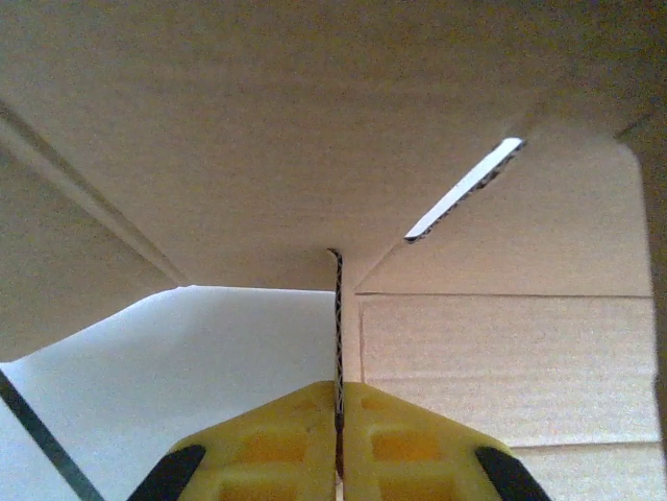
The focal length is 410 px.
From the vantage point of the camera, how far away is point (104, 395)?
0.116 m

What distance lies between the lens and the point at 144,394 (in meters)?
0.118

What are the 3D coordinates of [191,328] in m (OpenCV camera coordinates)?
(-0.043, 0.023, 0.127)

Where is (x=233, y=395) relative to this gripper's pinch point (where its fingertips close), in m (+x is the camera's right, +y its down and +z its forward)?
(-0.030, 0.007, 0.027)

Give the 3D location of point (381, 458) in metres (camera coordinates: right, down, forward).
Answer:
(0.009, 0.035, 0.070)

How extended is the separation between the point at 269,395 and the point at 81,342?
5.8 cm

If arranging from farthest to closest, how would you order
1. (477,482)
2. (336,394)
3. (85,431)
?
1. (85,431)
2. (336,394)
3. (477,482)

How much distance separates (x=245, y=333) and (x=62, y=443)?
56mm

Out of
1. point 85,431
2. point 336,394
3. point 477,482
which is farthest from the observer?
point 85,431

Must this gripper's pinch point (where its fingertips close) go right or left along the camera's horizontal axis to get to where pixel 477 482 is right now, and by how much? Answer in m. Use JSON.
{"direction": "right", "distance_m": 0.018}

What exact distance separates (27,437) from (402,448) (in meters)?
0.103

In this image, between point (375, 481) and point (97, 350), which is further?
point (97, 350)

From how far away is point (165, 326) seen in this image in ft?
0.414

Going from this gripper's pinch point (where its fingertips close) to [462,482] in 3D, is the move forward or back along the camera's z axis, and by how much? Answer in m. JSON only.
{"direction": "back", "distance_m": 0.038}

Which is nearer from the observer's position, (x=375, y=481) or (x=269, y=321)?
(x=375, y=481)

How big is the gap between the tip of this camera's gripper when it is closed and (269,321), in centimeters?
4.4

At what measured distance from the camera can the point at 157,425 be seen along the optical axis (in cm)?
11.5

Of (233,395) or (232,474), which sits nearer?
(232,474)

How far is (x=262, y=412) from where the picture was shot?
0.248 feet

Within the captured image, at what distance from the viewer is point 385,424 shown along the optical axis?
0.071 metres

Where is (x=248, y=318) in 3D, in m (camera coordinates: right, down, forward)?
(-0.026, 0.021, 0.130)

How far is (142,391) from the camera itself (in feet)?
0.387

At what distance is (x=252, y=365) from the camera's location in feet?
0.408

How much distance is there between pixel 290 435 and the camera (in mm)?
71

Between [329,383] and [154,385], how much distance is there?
0.197ft

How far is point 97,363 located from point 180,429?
0.103 ft
